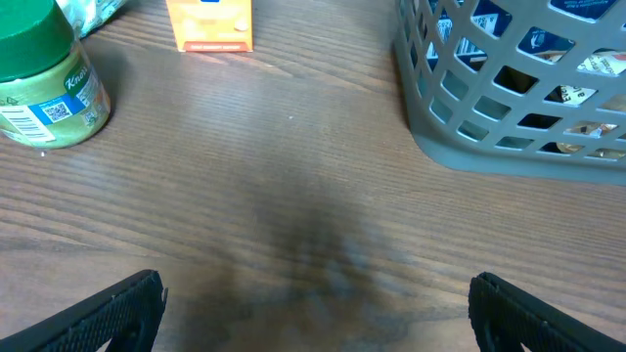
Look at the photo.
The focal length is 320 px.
The camera is separated from the point at (230, 289) by 7.2 in.
The distance between the camera and the point at (275, 259) comes out to 7.8 in.
Looking through the camera, the point at (289, 56) is about 12.1 in away.
Looking at the point at (251, 317) and the point at (137, 101), what sits nearer the lens is the point at (251, 317).
The straight-line distance between the point at (251, 317) and the point at (137, 101) is 7.4 in.
Relative to the camera, the point at (205, 330) sits at a depth of 6.7 in.
The vector from the point at (230, 289) to the point at (289, 56) has a length of 8.7 in.
